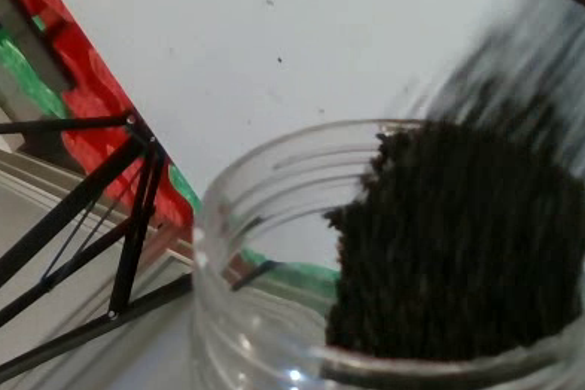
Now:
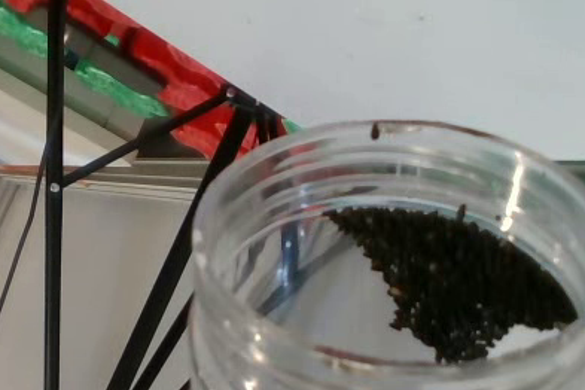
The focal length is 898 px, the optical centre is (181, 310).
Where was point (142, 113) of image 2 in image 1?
[41, 107]
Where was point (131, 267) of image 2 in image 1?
out of view
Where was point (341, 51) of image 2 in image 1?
[243, 114]
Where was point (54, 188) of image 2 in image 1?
out of view
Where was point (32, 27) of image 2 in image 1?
out of view
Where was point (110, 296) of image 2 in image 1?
out of view
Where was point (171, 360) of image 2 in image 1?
out of view
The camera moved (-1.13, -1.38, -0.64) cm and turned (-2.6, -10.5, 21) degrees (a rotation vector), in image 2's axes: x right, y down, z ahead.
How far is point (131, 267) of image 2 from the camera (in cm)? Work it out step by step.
In image 1: out of view, so can't triangulate
Depth ≈ 164.3 cm
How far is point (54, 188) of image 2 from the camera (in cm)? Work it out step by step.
In image 1: out of view, so can't triangulate
Depth ≈ 84.1 cm
